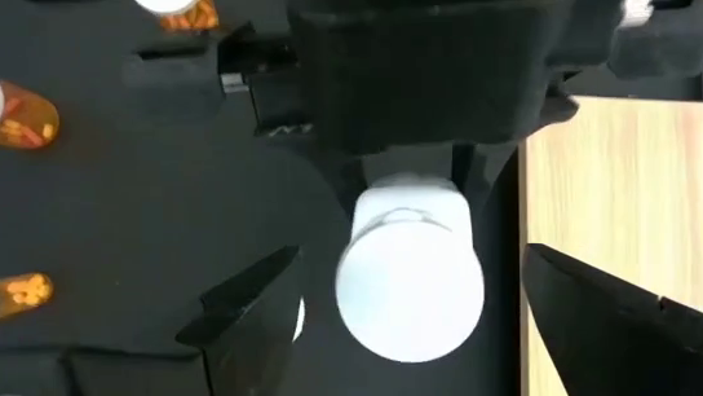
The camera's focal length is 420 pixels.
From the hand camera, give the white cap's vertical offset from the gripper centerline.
Just 0.5 cm down.
